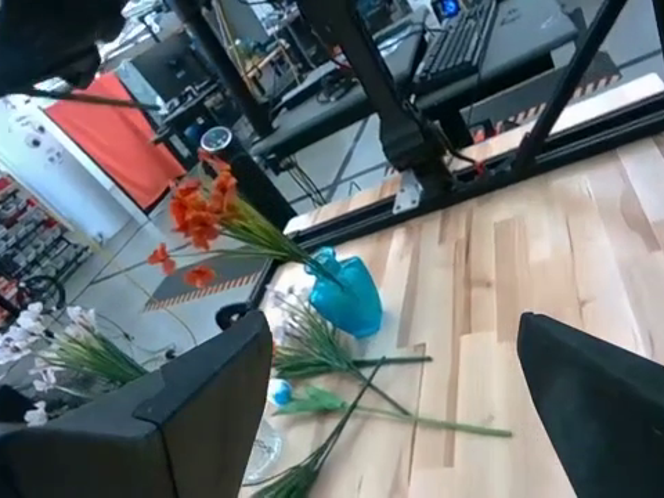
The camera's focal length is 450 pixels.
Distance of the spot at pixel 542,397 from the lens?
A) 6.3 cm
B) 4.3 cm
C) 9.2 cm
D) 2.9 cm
C
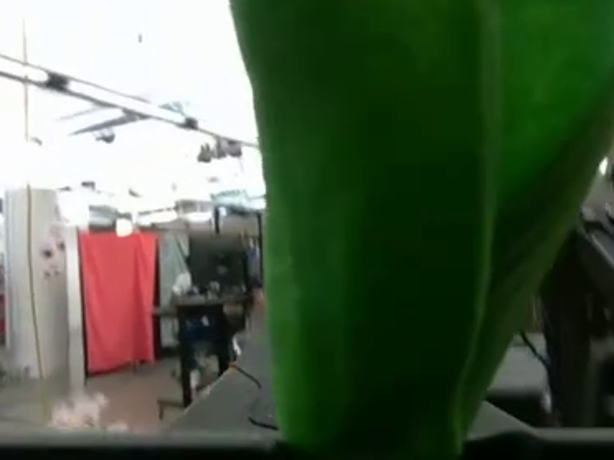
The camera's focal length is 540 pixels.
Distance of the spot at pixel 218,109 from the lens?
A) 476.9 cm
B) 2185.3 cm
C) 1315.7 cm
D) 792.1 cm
A
